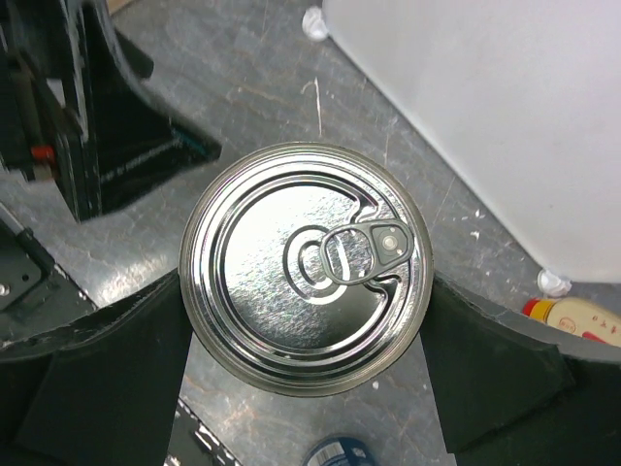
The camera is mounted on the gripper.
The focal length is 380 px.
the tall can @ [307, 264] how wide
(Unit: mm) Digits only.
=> 84
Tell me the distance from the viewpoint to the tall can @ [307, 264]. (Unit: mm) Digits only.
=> 126
